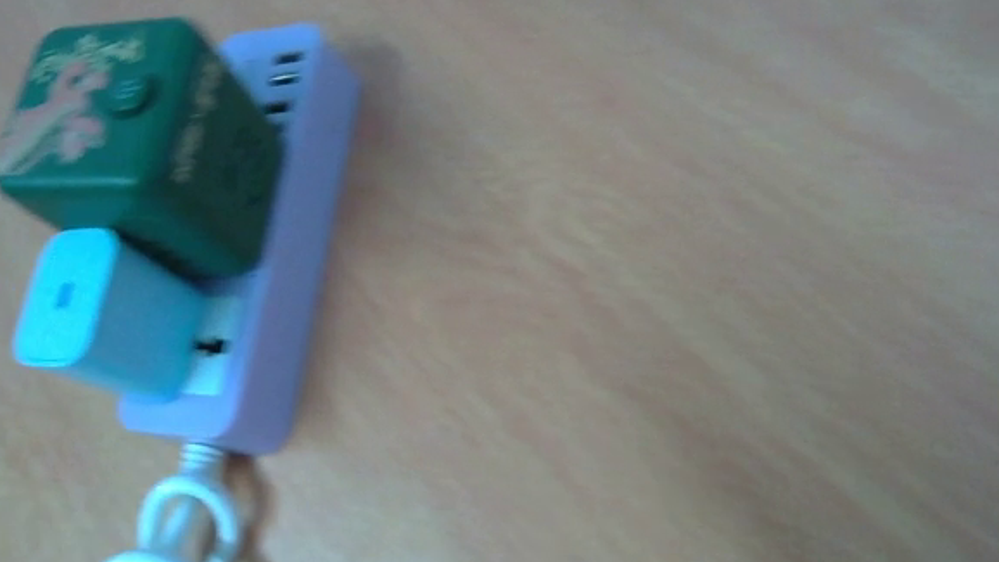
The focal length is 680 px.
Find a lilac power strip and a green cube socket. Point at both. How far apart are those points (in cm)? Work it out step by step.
Lilac power strip: pixel (237, 403), depth ≈ 21.6 cm
Green cube socket: pixel (133, 135), depth ≈ 17.7 cm
Offset in the image plane ≈ 7.4 cm
Depth offset = 21.6 − 17.7 = 3.9 cm
Straight-line distance = √(offset in the image plane² + depth offset²) = √(7.4² + 3.9²) = 8.4 cm
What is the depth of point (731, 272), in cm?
20.6
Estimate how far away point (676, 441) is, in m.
0.20
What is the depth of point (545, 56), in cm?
25.1
